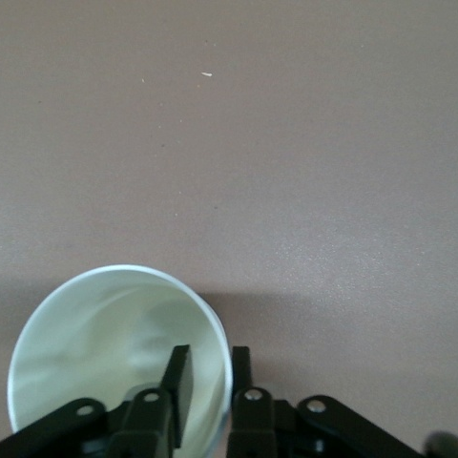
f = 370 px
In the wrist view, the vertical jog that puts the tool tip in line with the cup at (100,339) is 0.4 inches up.
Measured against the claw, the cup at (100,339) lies left.
